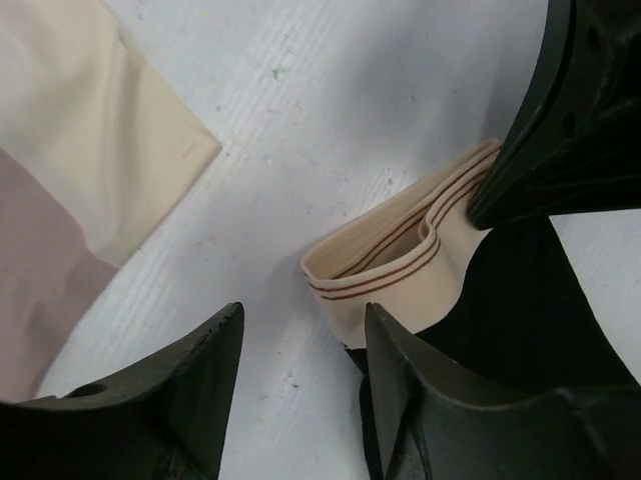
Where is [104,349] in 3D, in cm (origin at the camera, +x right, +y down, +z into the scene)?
(-10.5, 5.0, 18.2)

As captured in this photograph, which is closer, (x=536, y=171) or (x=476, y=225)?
(x=536, y=171)

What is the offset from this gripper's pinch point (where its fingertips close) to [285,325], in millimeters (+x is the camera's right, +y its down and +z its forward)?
(-13, 18, 51)

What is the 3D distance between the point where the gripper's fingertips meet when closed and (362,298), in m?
0.02

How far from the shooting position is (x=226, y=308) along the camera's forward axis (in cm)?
13.4

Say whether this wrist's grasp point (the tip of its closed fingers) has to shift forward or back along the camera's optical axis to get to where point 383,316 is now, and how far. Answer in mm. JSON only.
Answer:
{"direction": "back", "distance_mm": 25}

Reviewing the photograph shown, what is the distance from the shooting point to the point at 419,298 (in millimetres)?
158

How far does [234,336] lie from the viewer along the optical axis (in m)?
0.13

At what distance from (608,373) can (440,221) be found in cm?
15.1

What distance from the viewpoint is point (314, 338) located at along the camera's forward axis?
0.20 metres

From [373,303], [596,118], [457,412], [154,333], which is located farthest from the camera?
[154,333]

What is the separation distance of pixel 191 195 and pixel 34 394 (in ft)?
0.38

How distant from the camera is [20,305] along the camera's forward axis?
168 millimetres

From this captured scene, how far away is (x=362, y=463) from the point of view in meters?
0.22

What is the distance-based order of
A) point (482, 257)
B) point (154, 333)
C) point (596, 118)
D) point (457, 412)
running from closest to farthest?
1. point (457, 412)
2. point (596, 118)
3. point (154, 333)
4. point (482, 257)

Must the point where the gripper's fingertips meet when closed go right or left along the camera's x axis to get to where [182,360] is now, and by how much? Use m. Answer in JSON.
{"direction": "left", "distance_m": 0.025}

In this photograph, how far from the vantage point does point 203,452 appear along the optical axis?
94 millimetres

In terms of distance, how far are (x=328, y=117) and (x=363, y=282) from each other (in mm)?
86

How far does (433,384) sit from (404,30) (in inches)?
7.07

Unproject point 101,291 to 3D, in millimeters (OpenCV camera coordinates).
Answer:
(-103, 22, 177)

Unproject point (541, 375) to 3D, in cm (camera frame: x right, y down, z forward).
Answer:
(12.6, 7.8, 22.6)

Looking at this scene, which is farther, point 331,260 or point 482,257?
point 482,257

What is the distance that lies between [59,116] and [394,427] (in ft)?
0.59

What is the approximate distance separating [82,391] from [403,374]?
0.204 ft

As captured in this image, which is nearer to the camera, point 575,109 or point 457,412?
point 457,412

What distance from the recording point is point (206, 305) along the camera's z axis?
190 millimetres

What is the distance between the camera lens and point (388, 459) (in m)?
0.10
